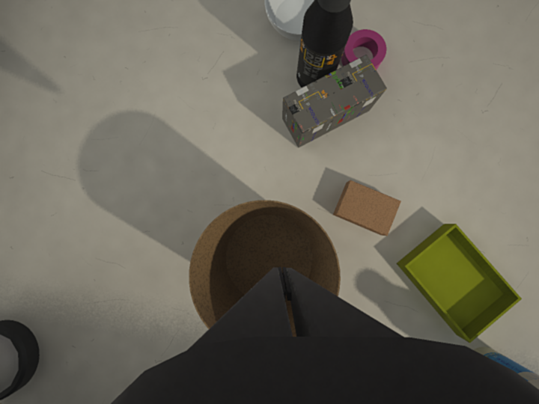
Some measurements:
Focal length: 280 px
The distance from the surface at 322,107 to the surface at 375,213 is 13.9 cm.
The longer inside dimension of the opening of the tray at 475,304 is 10.4 cm.
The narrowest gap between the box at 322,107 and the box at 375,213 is 6.9 cm.
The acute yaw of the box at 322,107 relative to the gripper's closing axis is 28°.
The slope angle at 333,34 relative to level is 68°.
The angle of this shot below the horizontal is 85°.
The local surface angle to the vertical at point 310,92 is 90°.
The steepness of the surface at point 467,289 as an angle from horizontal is 0°.
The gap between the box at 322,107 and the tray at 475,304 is 17.3 cm.
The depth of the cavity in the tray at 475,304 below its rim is 2.1 cm.
